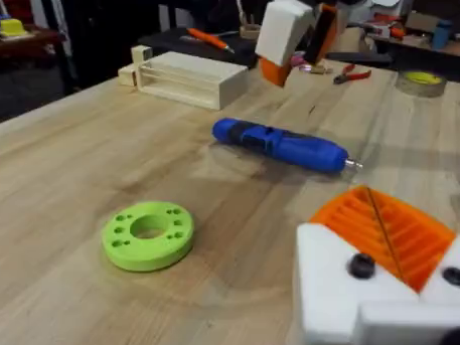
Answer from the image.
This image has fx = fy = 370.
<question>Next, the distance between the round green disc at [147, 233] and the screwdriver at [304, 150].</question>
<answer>22.6 centimetres.</answer>
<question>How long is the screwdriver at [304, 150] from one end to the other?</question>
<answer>22.8 centimetres.</answer>
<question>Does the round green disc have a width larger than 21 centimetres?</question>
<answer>No.</answer>
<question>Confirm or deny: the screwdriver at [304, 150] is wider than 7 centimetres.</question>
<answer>No.</answer>
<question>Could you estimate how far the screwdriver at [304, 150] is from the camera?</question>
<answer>49.7 centimetres.</answer>
